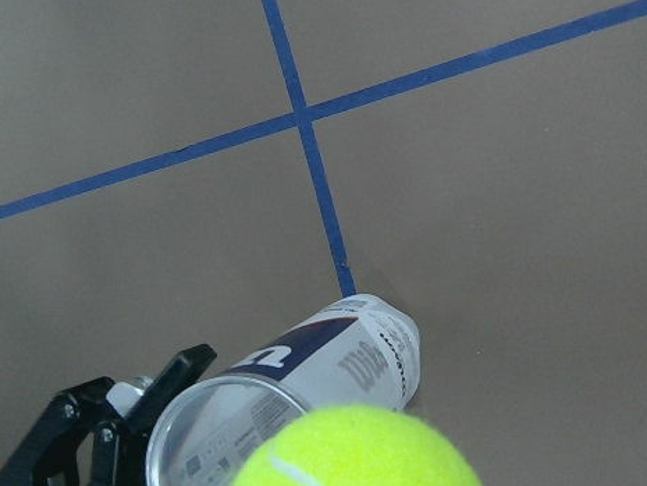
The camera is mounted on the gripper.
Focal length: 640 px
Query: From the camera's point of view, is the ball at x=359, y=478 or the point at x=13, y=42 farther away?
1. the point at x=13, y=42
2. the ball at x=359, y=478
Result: 1
